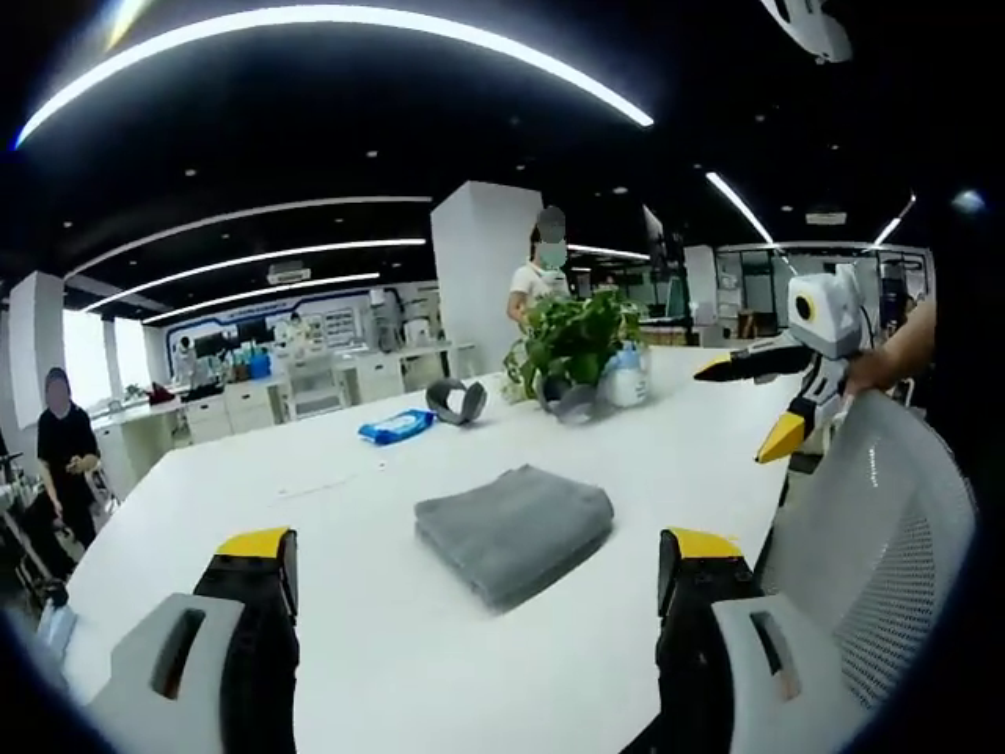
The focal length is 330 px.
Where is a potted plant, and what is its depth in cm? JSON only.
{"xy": [567, 346], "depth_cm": 78.6}
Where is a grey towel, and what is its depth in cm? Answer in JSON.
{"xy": [511, 534], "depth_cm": 30.9}
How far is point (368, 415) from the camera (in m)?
0.988
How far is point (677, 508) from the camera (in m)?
0.352
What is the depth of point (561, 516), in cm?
33.2
